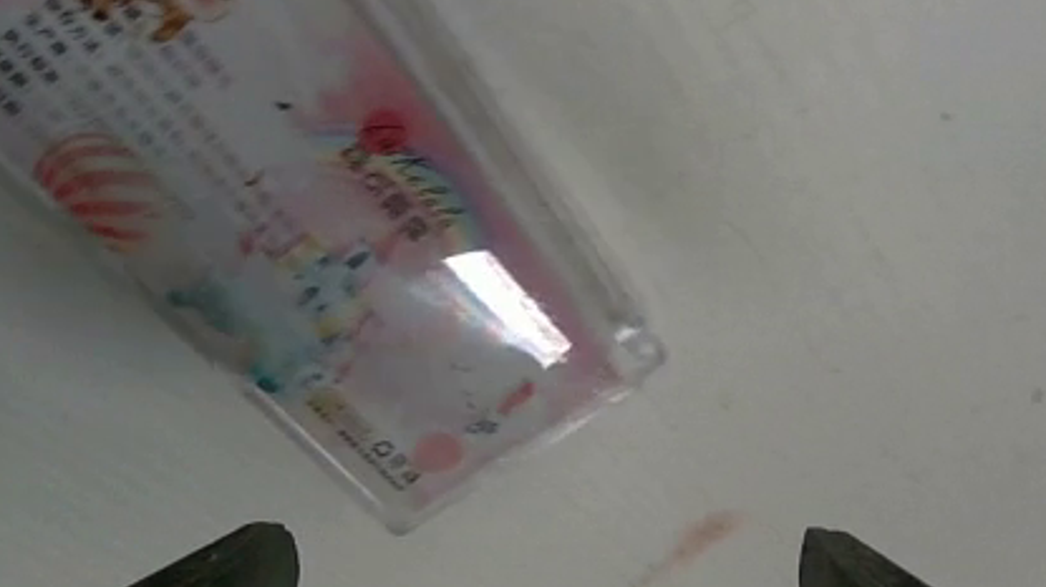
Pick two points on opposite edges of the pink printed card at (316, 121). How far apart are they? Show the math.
Physical size: about 6.6 cm
Opposite edges: (119, 272), (445, 23)
Apparent size = sqrt((445 - 119)^2 + (272 - 23)^2) = 410 px
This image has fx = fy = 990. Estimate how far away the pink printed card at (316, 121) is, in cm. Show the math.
Distance = focal length * physical size / apparent size = 990 * 6.6 / 410 = 15.9 cm
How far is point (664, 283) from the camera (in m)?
0.182
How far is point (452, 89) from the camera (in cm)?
15.3
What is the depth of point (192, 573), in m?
0.117
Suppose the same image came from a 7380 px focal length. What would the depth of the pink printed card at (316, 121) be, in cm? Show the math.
Distance = focal length * physical size / apparent size = 7380 * 6.6 / 410 = 118.8 cm
